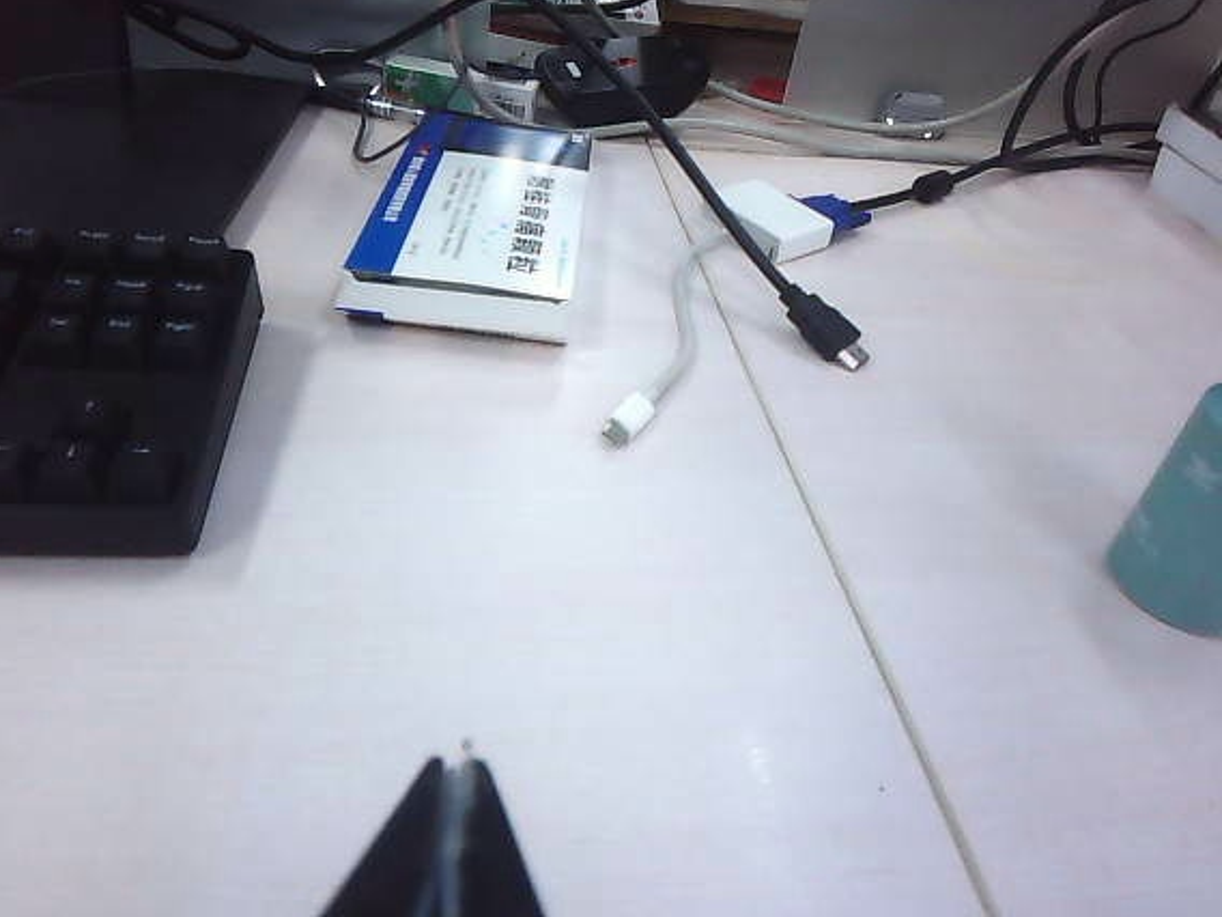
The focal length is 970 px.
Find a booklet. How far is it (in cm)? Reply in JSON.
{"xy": [467, 231], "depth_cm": 44.4}
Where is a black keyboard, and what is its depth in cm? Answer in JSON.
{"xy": [31, 390], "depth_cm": 29.6}
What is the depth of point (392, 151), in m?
0.541
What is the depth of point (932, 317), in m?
0.453
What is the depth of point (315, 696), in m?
0.261
